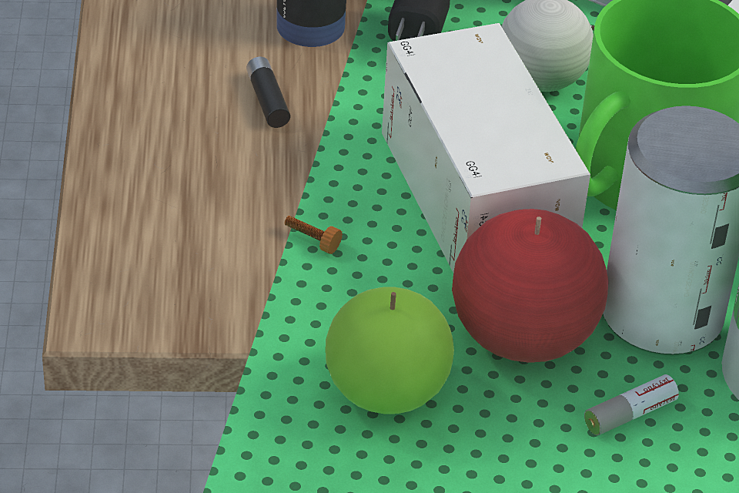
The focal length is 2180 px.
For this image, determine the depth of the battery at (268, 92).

4.2 feet

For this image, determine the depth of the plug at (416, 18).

4.3 feet

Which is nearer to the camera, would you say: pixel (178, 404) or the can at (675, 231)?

the can at (675, 231)

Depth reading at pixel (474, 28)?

4.0 feet

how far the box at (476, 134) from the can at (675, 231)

0.4 feet

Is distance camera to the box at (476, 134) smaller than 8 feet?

yep

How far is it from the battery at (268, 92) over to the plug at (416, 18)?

0.3 feet

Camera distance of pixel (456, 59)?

4.0 feet

